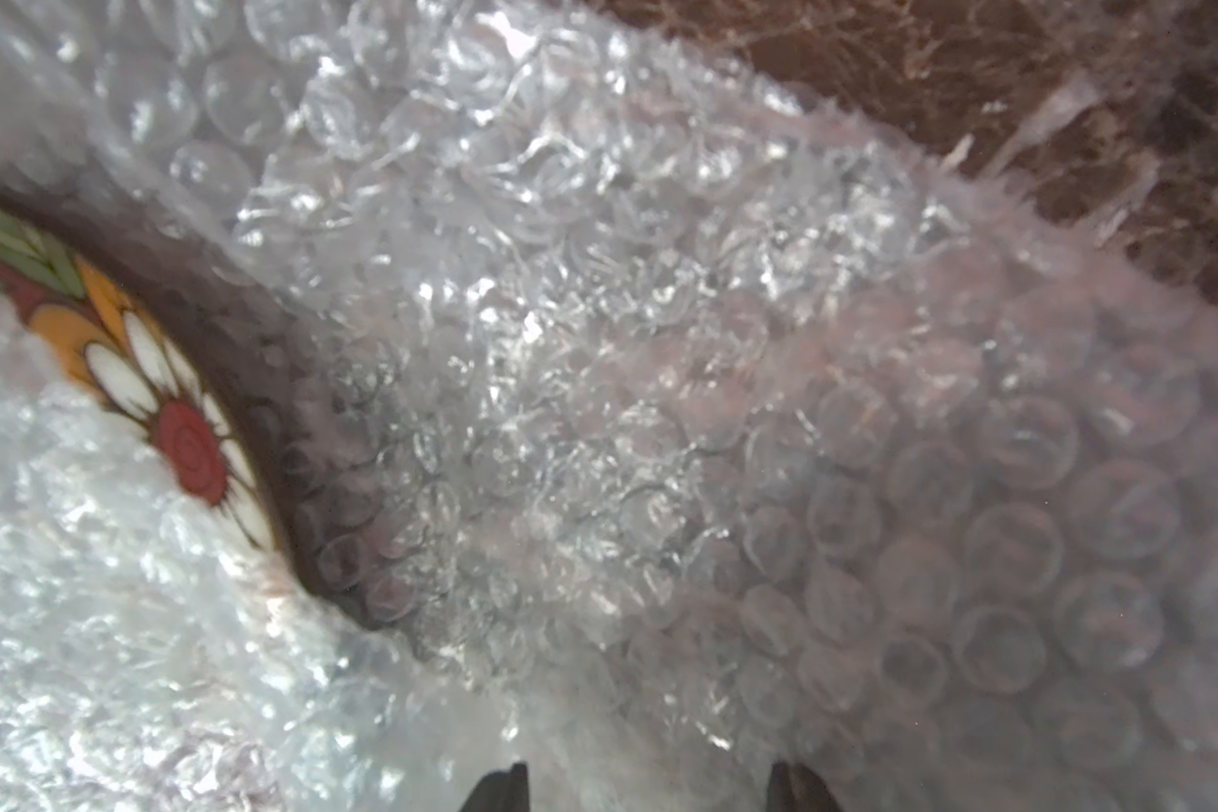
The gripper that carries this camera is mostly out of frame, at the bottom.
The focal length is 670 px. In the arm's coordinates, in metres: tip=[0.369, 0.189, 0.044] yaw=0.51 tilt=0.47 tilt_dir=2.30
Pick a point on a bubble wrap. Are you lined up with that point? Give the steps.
Bubble wrap: at (703, 569)
Spot straight below the gripper: (655, 737)
Offset right in the image ≈ 0.008 m
Offset up in the image ≈ 0.028 m
Image right, in the arm's axes = (cos(yaw), sin(yaw)) = (cos(0.51), sin(0.51)) = (0.873, 0.488)
Image up, in the arm's axes = (-sin(yaw), cos(yaw)) = (-0.488, 0.873)
Move = offset right × image right + offset up × image up = 0.008 × (0.873, 0.488) + 0.028 × (-0.488, 0.873) = (-0.007, 0.028) m
Target = tip + move = (0.369, 0.189) + (-0.007, 0.028) = (0.362, 0.217) m
Distance to move = √((-0.007)² + 0.028²) = 0.029 m
Lined up (within 0.02 m)? 0.029 ≥ 0.02, so no
